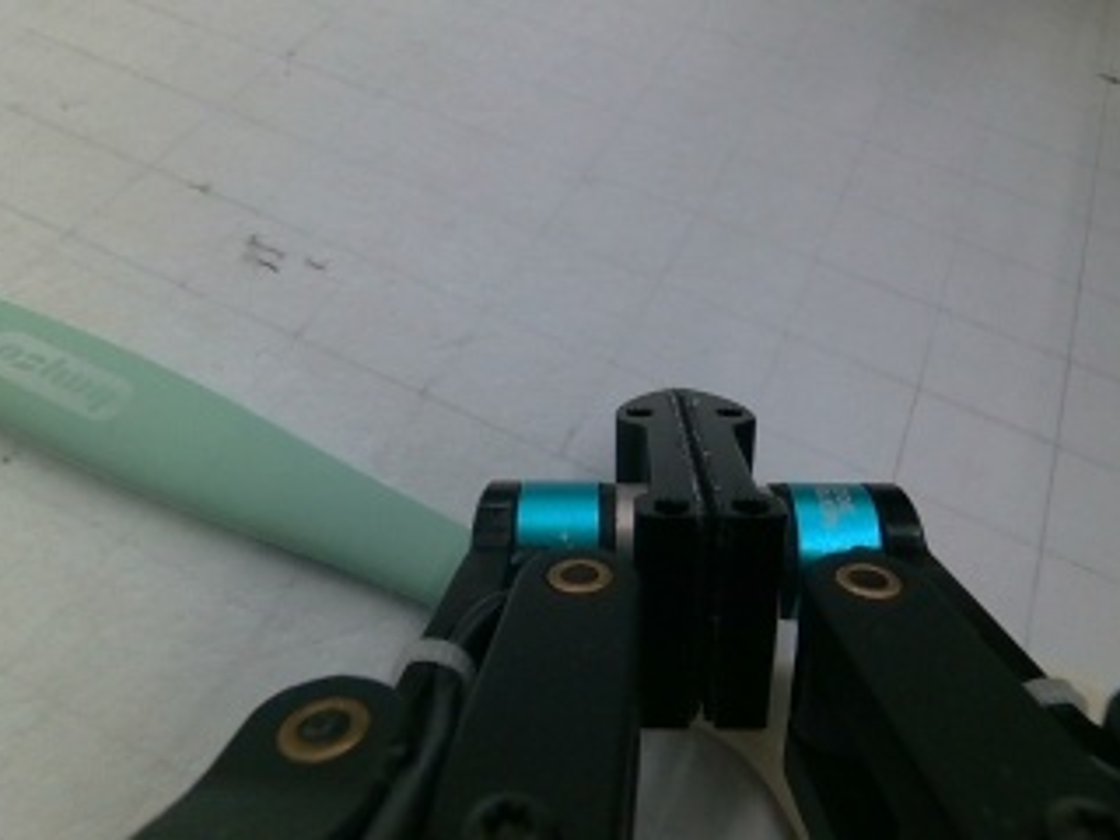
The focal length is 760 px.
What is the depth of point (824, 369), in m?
0.130
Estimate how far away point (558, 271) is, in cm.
13.6
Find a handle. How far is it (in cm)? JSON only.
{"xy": [162, 435], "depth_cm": 10.6}
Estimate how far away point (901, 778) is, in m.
0.051
